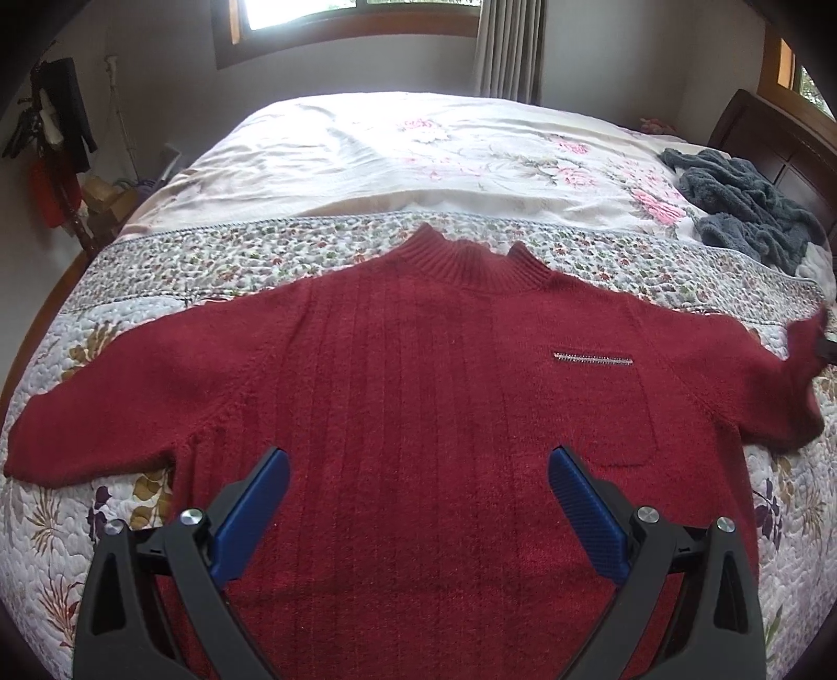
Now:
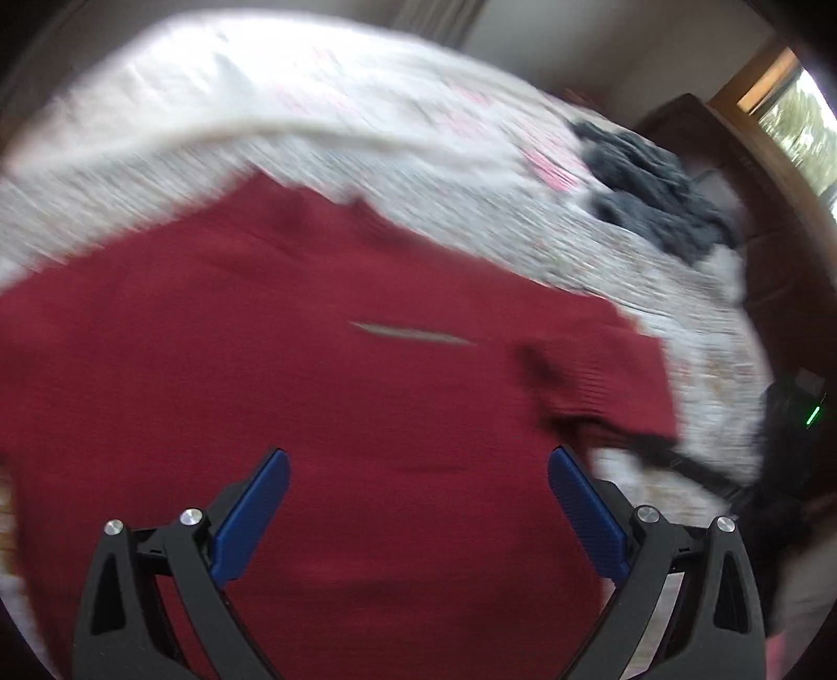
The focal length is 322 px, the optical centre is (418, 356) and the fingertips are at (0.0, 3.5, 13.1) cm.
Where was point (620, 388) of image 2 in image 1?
[750, 395]
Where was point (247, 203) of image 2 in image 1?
[426, 257]
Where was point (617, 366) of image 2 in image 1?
[746, 375]
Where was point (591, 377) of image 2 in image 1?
[728, 385]
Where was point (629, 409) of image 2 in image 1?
[760, 413]
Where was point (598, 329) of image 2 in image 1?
[728, 344]
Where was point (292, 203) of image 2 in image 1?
[465, 255]
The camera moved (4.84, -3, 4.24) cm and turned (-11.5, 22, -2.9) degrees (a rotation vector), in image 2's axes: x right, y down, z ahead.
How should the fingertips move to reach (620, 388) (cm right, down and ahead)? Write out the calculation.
Same point in image 1: (750, 395)
Lens distortion: too large to triangulate
Estimated depth: about 27.6 cm
Right of the camera: about 20.1 cm
Down from the camera: about 3.2 cm
Offset = (right, down, depth) - fingertips = (20.1, 3.2, 27.6) - (0.0, 3.5, 13.1) = (20.1, -0.3, 14.5) cm
Is that point where the fingertips would close? no
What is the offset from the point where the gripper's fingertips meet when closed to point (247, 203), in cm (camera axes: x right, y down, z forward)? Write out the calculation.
Same point in image 1: (426, 257)
Lens distortion: too large to triangulate
Estimated depth: about 22.3 cm
Right of the camera: about -14.6 cm
Down from the camera: about -13.0 cm
Offset = (right, down, depth) - fingertips = (-14.6, -13.0, 22.3) - (0.0, 3.5, 13.1) = (-14.6, -16.5, 9.2) cm
Is that point where the fingertips would close? no
